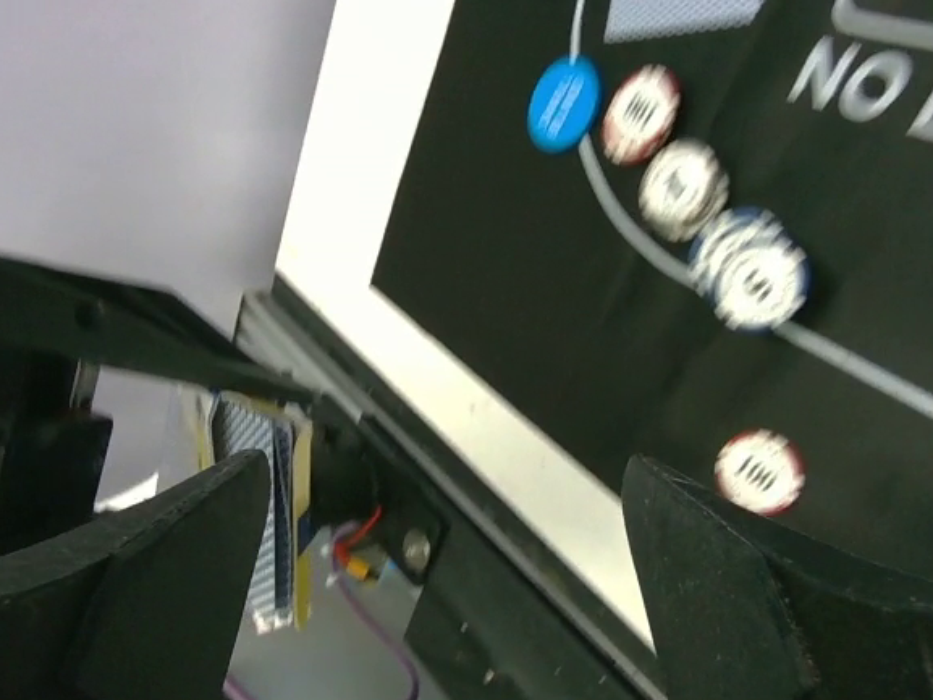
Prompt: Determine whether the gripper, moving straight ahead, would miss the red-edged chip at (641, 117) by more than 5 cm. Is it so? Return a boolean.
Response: True

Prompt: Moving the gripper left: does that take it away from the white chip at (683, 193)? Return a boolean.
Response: True

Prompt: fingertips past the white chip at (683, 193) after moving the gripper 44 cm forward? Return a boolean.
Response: True

